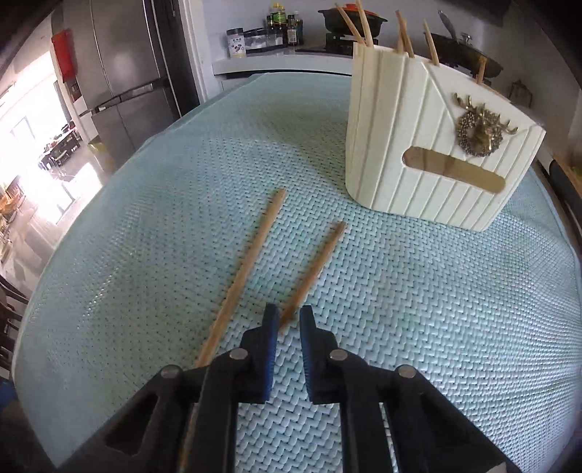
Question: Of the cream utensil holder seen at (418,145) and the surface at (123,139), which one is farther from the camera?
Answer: the surface at (123,139)

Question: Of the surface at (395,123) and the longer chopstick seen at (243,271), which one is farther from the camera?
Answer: the longer chopstick seen at (243,271)

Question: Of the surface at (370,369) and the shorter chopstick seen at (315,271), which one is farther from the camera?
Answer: the shorter chopstick seen at (315,271)

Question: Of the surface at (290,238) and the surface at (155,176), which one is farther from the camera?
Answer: the surface at (155,176)

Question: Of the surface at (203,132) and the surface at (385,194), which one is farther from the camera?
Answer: the surface at (203,132)

